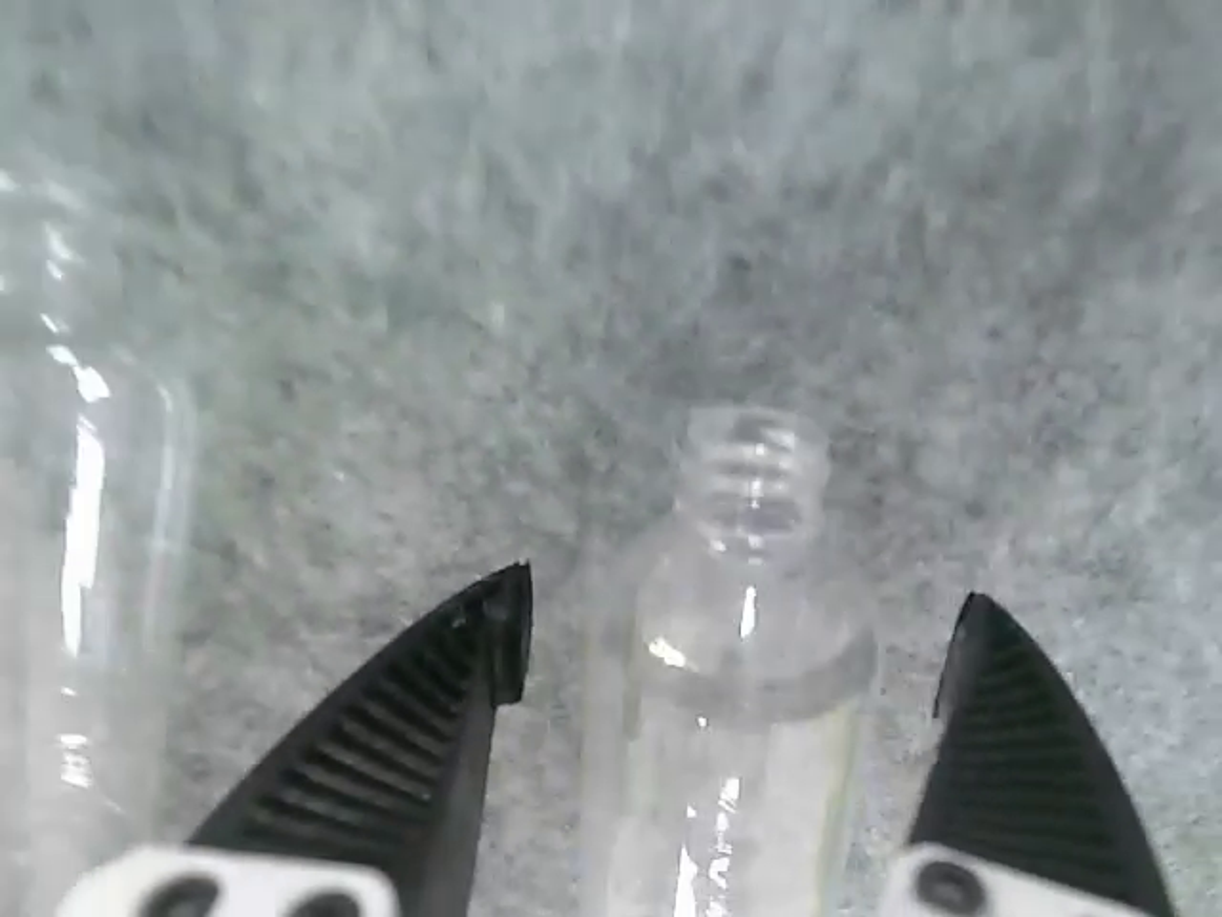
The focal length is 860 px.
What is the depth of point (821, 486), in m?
0.136
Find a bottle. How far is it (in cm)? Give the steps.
Pixel: (732, 660)
Edges: (588, 660), (874, 664)
Apparent size = √((874 − 588)² + (664 − 660)²) = 286 px
True size ≈ 5.0 cm
Depth = focal length × true size ÷ apparent size = 860 × 5.0 ÷ 286 = 15.0 cm
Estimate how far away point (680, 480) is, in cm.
13.6
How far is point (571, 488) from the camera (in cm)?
13.6
